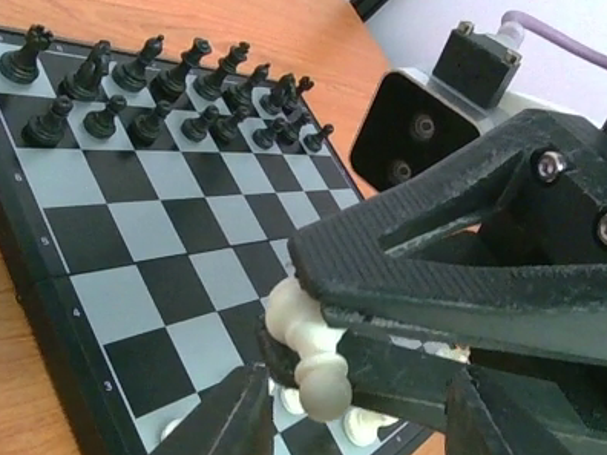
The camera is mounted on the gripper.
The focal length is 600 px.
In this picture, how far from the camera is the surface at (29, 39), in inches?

approx. 10.9 in

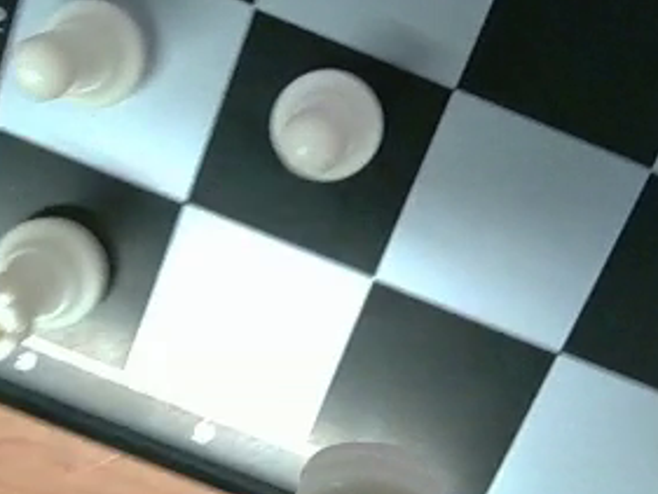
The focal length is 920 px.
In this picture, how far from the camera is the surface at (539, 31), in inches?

approx. 5.2 in

